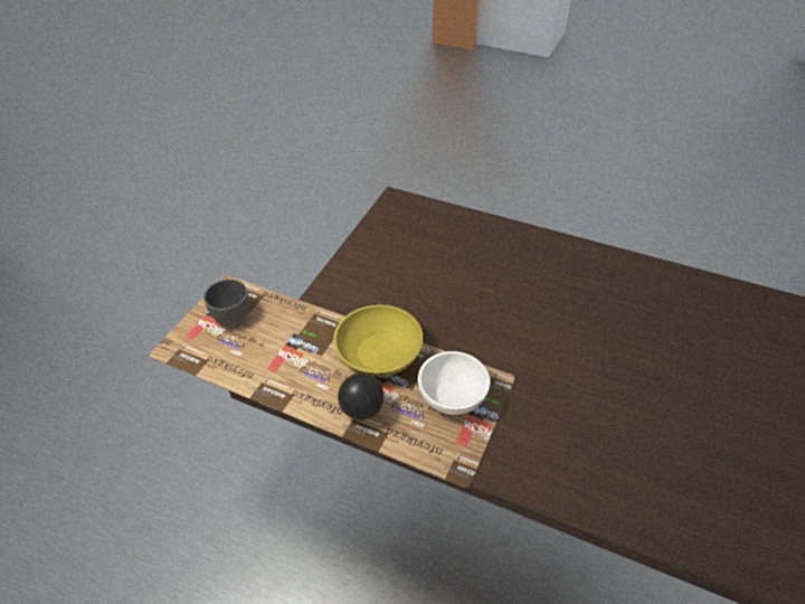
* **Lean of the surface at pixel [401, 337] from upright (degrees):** 57
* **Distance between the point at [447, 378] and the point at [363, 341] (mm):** 151
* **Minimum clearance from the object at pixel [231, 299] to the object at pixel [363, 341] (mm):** 154
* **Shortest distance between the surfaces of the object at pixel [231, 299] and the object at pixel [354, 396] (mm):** 222
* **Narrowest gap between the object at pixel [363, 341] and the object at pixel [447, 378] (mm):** 18
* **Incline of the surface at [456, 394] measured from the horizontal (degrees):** 0
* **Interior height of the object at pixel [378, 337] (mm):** 36
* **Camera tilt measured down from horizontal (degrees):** 46
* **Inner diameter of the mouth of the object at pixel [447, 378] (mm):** 97
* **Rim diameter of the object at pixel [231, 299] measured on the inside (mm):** 64
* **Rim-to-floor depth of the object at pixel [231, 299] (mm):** 57
